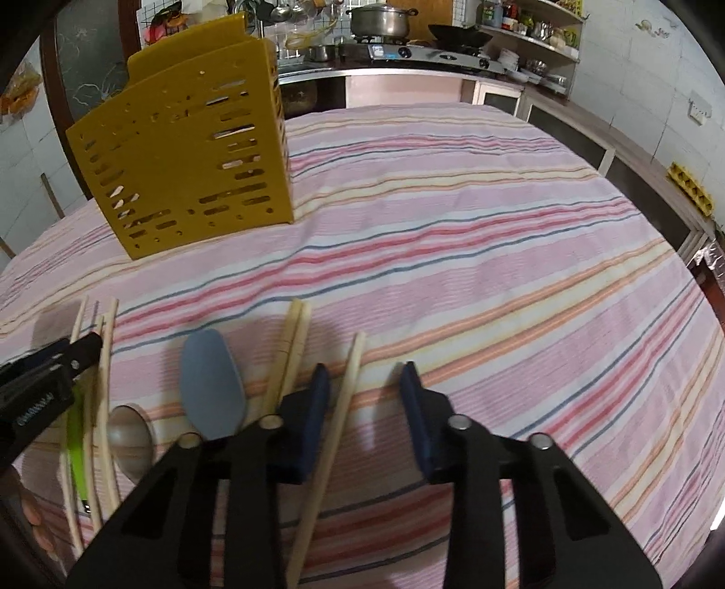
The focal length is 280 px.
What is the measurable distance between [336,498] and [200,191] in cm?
19.4

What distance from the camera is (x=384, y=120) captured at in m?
0.298

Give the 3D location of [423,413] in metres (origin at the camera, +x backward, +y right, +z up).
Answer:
(-0.084, 0.020, -0.038)

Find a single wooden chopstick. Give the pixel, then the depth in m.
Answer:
(335, 426), 0.111 m

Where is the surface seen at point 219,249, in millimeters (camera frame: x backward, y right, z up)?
(-175, -100, 34)

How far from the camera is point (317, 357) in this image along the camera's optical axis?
130mm

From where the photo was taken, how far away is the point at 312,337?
5.34 inches

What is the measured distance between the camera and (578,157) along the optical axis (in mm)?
278

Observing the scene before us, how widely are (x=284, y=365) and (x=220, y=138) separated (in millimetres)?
138

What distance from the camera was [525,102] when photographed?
0.946 m

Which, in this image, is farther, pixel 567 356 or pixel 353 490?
pixel 567 356

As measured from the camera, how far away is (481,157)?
0.831 feet

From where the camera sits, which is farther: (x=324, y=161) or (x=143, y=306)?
(x=324, y=161)

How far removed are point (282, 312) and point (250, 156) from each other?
100 mm

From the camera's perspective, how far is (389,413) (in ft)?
0.376

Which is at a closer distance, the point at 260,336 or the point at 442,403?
the point at 442,403

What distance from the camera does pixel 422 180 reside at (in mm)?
218

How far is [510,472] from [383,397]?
67mm

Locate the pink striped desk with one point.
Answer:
[476,272]
